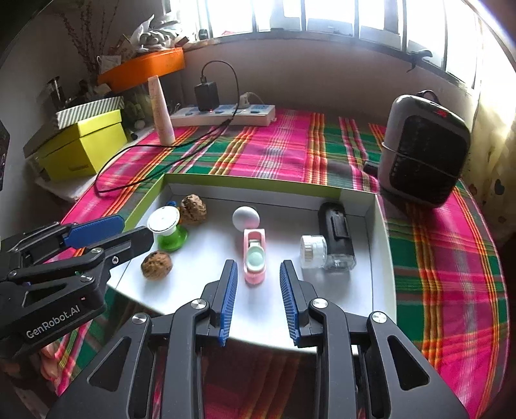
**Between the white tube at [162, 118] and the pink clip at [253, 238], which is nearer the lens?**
The pink clip

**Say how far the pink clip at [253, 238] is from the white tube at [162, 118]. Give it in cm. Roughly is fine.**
About 30 centimeters

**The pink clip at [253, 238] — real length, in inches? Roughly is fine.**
About 2 inches

